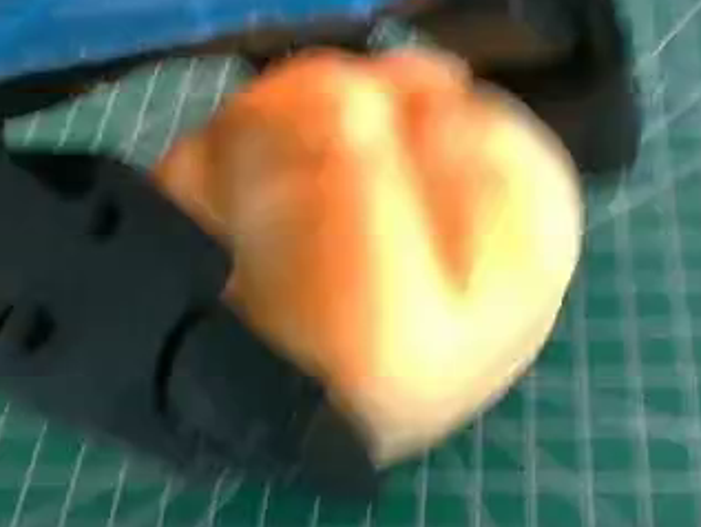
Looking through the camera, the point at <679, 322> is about 15.8 centimeters away.
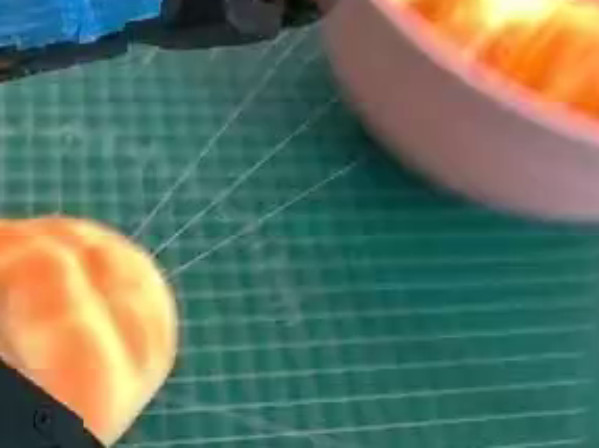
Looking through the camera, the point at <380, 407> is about 27.0 centimeters away.
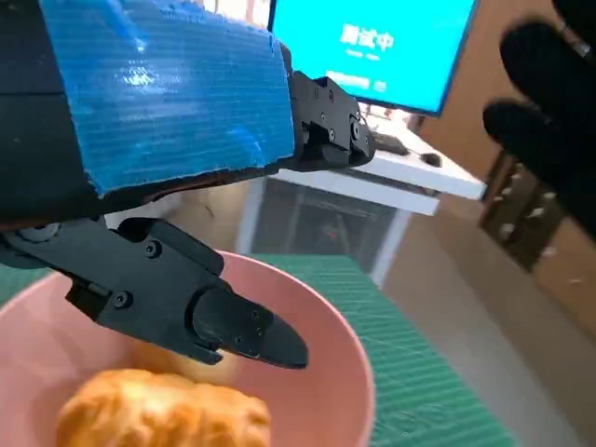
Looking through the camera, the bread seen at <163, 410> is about 17.7 centimeters away.
